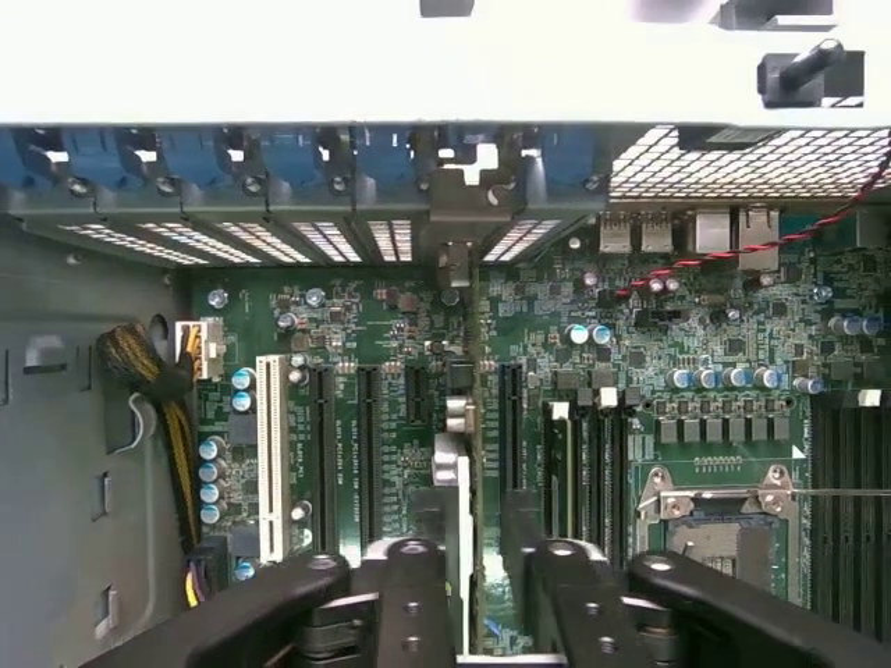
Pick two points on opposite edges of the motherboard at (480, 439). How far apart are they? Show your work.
True size ≈ 27.4 cm
Edges: (201, 450), (813, 426)
Size in the image = √((813 − 201)² + (450 − 426)²) = 612 px
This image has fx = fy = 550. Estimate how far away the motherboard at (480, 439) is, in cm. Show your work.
Depth = focal length × true size ÷ size in the image = 550 × 27.4 ÷ 612 = 24.6 cm
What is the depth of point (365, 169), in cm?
12.2
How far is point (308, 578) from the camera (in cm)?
9.5
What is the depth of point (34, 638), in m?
0.15
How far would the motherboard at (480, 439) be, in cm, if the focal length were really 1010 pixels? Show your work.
Depth = focal length × true size ÷ size in the image = 1010 × 27.4 ÷ 612 = 45.2 cm
